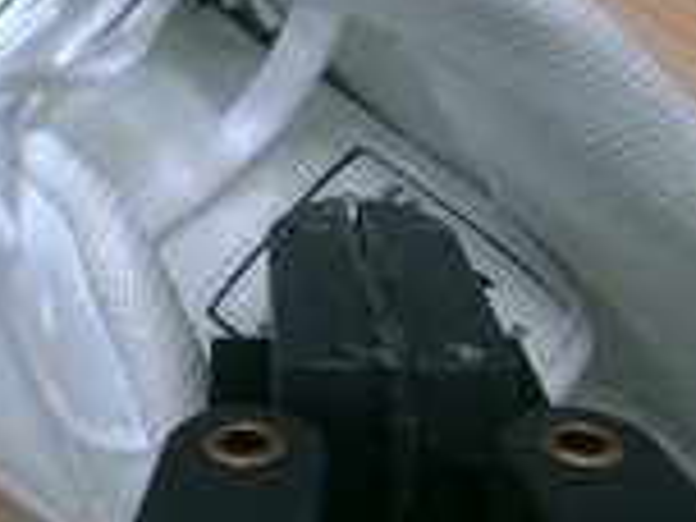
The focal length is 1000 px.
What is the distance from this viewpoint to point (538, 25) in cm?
11.3

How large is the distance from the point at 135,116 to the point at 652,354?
8.9 centimetres

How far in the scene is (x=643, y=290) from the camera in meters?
0.144

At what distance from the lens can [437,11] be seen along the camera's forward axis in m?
0.121

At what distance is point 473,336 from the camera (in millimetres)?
86

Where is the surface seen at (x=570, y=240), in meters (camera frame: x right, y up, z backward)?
(0.032, 0.003, -0.150)

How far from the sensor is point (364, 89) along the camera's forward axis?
15.8 centimetres

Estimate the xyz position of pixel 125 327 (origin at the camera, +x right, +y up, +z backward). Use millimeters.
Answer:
(-27, -8, -119)

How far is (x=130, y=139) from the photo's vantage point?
156 millimetres

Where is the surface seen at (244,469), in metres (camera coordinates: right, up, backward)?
(-0.007, -0.015, -0.070)

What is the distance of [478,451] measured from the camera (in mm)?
81

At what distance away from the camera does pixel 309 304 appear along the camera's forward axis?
92 millimetres

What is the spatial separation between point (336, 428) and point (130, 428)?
5.1 centimetres

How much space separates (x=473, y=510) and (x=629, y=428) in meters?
0.014

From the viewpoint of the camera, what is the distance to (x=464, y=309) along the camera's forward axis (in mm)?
91
